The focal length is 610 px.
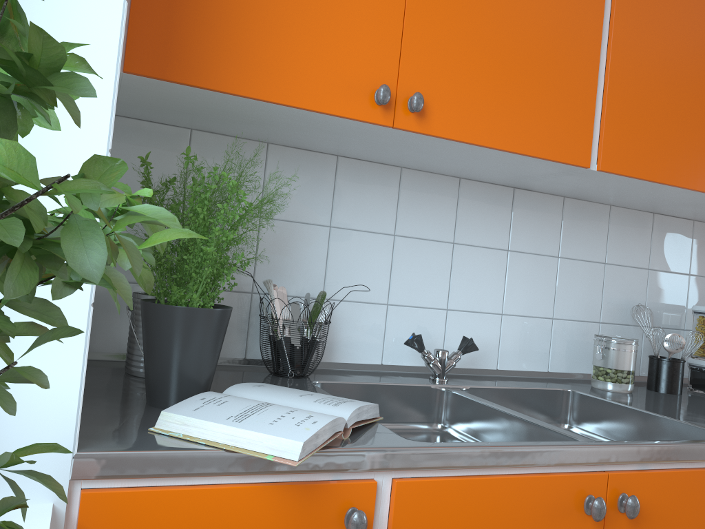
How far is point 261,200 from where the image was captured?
1241mm

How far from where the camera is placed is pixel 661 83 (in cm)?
150

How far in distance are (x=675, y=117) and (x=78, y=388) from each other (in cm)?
149

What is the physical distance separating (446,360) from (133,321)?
30.4 inches

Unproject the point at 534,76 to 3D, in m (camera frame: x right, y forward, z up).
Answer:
(0.45, 1.36, 0.40)

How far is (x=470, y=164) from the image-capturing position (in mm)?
1524

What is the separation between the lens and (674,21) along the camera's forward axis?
4.98 feet

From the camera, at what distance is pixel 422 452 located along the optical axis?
90 centimetres

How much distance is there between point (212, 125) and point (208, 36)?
1.02 ft

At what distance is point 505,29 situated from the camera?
4.36 feet

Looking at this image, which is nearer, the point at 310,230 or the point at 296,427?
the point at 296,427

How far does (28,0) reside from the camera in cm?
70

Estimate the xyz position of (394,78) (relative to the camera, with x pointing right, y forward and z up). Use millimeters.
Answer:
(122, 1229, 360)

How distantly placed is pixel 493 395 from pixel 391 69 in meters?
0.85

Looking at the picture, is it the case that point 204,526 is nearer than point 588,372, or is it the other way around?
point 204,526

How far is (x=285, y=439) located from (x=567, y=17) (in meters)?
1.15

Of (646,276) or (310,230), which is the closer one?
(310,230)

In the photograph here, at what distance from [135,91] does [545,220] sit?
123 cm

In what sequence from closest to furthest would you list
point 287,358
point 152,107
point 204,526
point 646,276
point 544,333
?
1. point 204,526
2. point 152,107
3. point 287,358
4. point 544,333
5. point 646,276

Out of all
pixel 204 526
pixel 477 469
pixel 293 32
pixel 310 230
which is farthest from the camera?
pixel 310 230

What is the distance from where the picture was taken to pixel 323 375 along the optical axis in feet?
4.76

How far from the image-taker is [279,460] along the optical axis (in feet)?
2.51

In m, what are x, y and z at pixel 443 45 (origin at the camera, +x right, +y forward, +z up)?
(0.23, 1.27, 0.44)
